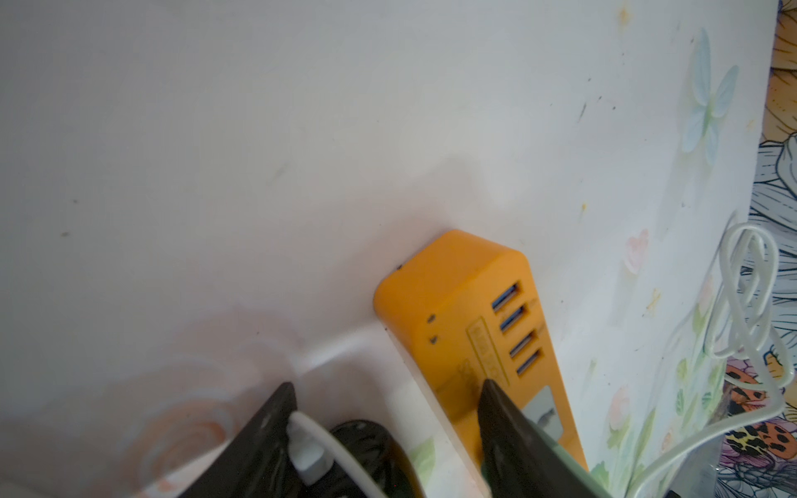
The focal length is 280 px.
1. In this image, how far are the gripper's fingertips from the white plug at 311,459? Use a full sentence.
The separation between the fingertips and the white plug at 311,459 measures 0.031 m.
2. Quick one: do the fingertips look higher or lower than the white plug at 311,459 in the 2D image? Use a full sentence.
The fingertips are higher in the 2D image.
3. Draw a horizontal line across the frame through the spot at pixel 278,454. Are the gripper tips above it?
Yes.
